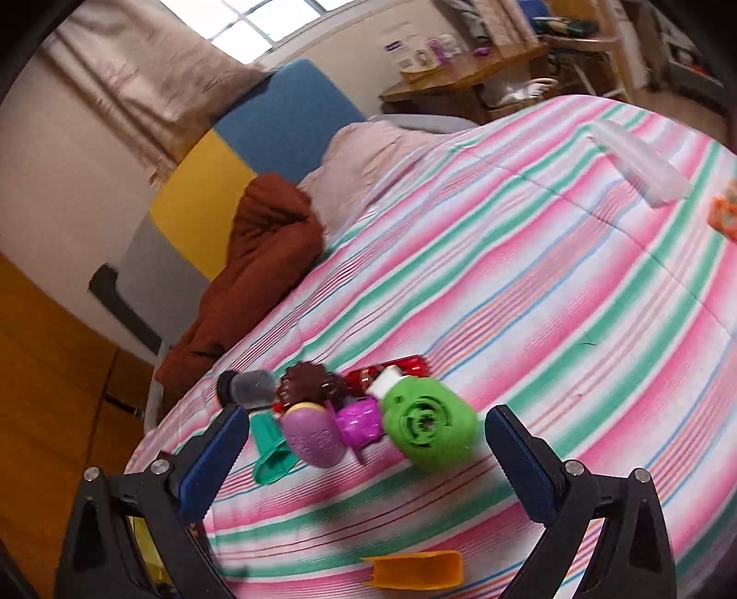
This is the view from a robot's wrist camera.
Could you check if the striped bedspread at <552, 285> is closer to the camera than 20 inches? Yes.
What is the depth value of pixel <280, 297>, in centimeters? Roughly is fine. 41 centimeters.
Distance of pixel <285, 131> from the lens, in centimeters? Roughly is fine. 69 centimeters.
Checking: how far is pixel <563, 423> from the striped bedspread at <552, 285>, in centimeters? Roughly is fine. 11 centimeters.
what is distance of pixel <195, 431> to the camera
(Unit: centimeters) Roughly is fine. 39 centimeters.
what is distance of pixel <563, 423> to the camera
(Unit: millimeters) 138 millimeters.
